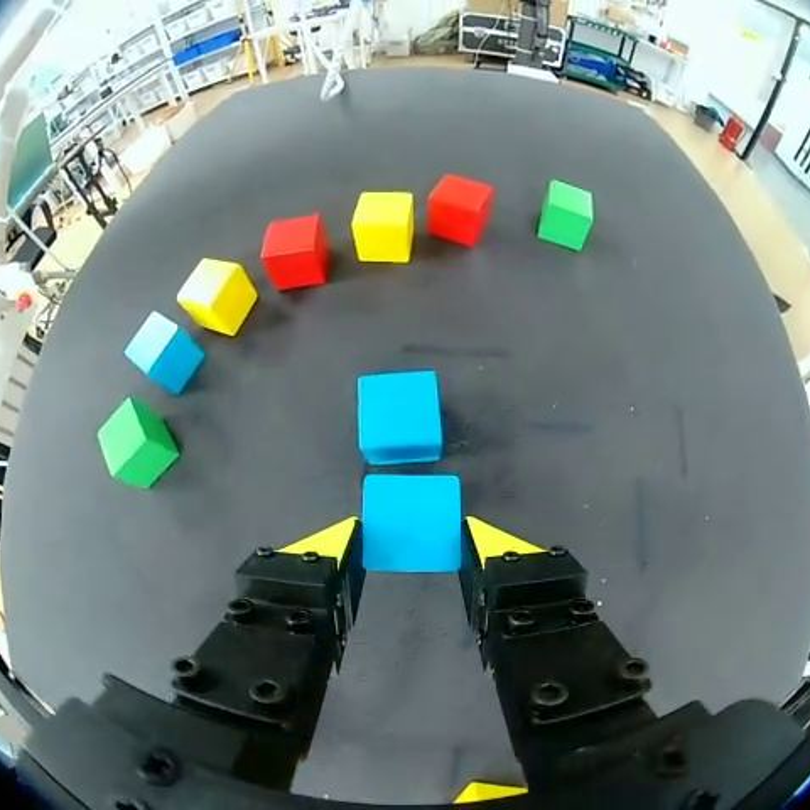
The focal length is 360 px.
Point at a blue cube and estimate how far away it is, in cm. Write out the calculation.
Pixel: (410, 518)
Edge pixels: (361, 523), (461, 523)
Size in the image = 461 − 361 = 100 px
Physical size ≈ 2.8 cm
Distance from the camera = focal length × physical size / size in the image = 360 × 2.8 / 100 = 10.1 cm
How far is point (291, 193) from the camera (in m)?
0.228
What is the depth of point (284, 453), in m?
0.154
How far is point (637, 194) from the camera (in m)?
0.236
